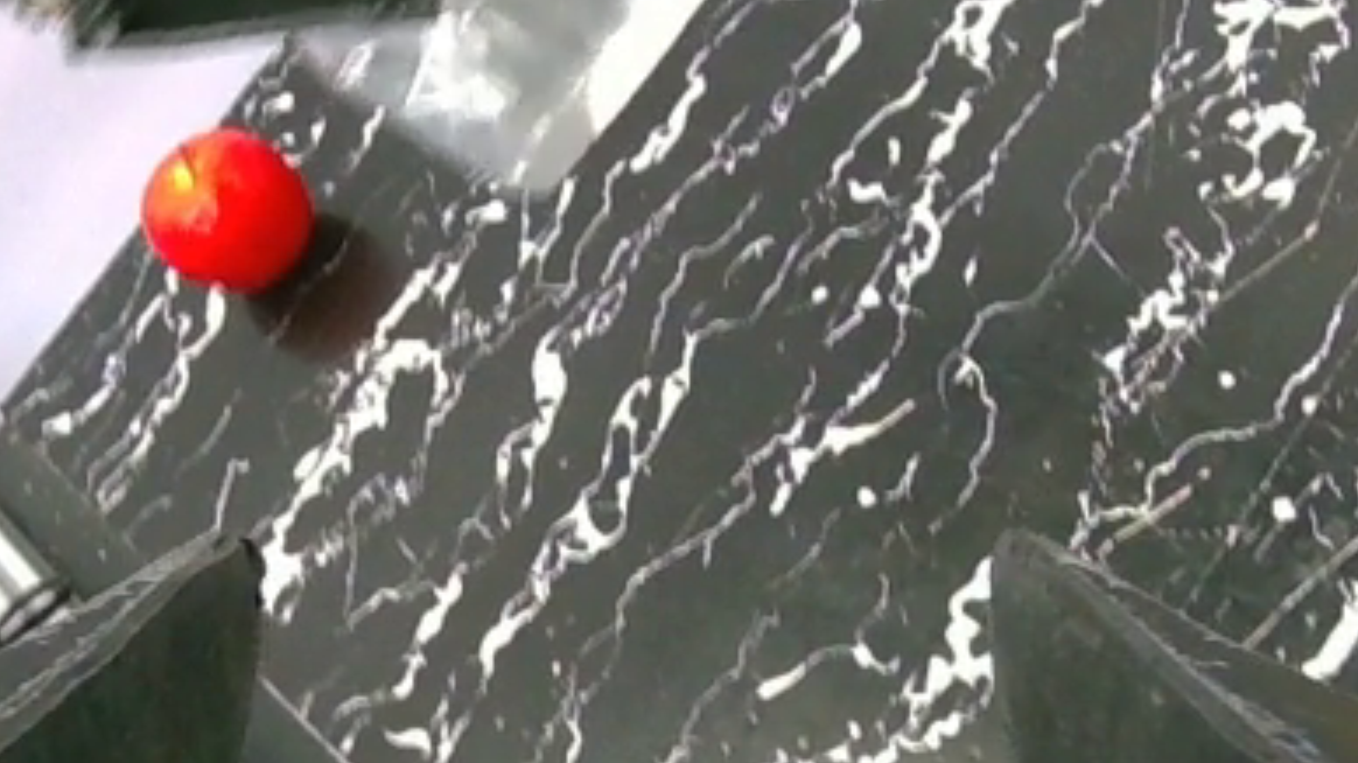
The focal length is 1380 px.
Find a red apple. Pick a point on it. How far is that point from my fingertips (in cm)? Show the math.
Where the fingertips would meet: at (627, 579), depth ≈ 14.9 cm
Red apple: at (229, 218), depth ≈ 64.5 cm
Forward = object depth - fingertip depth = 64.5 - 14.9 = 49.6 cm
Right of the fingertips ≈ -19.3 cm
Down from the fingertips ≈ -10.5 cm
Distance = √(forward² + right² + down²) = √(49.6² + (-19.3)² + (-10.5)²) = 54.2 cm
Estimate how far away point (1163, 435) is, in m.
0.449
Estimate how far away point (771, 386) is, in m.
0.528
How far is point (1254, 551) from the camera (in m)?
0.420
